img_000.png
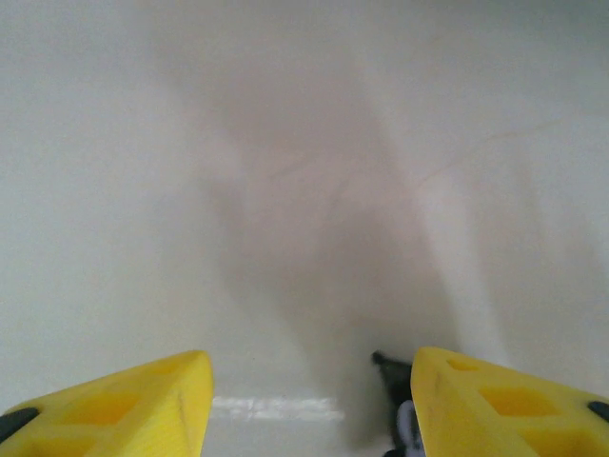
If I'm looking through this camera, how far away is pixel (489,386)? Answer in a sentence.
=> I'd say 2.8 inches.
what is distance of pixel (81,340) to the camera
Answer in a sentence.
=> That's 4.5 inches.
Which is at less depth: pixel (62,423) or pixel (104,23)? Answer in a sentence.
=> I'd say pixel (62,423).
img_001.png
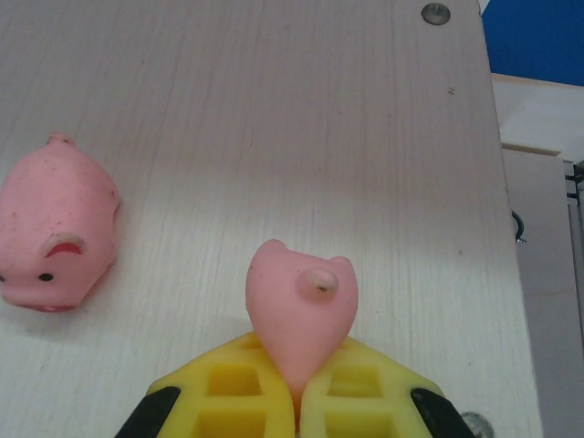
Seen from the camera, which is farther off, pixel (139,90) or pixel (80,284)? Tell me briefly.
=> Probably pixel (139,90).
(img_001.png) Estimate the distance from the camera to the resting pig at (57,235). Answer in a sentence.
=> It's about 3.6 inches away.
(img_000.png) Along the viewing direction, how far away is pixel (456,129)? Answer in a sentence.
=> The depth is 5.8 inches.
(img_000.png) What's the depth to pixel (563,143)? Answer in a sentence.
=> The camera is 6.4 inches from pixel (563,143).
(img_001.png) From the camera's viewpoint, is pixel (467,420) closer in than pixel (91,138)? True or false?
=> true
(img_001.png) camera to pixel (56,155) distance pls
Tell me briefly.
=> Estimated at 4.0 inches.
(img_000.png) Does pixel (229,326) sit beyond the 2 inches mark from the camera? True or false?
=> true
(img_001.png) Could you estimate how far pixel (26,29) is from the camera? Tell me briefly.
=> Depth: 5.9 inches.
